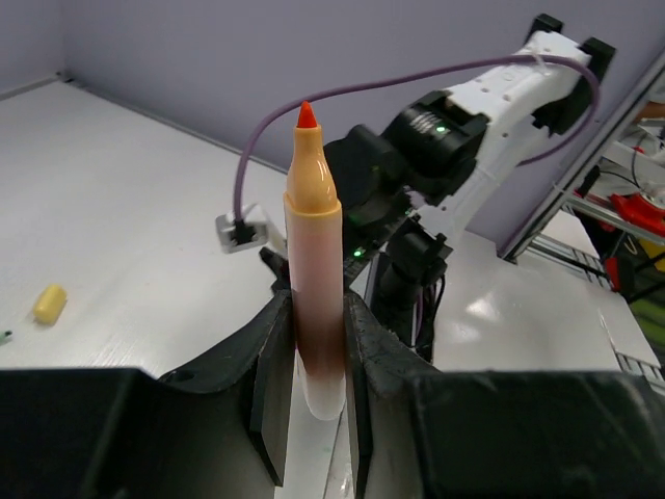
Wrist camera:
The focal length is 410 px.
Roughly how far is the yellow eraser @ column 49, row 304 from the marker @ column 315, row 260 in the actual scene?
Looks like 450 mm.
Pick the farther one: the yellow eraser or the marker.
The farther one is the yellow eraser.
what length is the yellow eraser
Somewhere around 44 mm.
